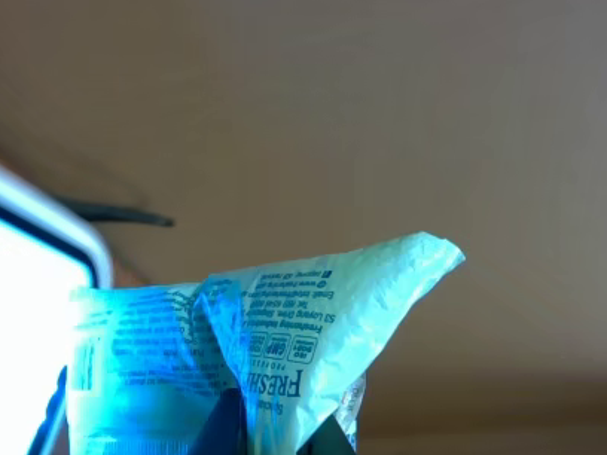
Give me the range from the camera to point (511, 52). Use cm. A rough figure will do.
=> 20 centimeters
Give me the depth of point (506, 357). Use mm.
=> 498 millimeters
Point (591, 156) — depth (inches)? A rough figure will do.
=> 10 inches
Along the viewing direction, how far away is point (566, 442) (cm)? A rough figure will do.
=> 72 centimeters
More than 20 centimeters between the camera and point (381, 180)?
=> yes
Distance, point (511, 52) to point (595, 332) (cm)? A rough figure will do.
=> 34 centimeters
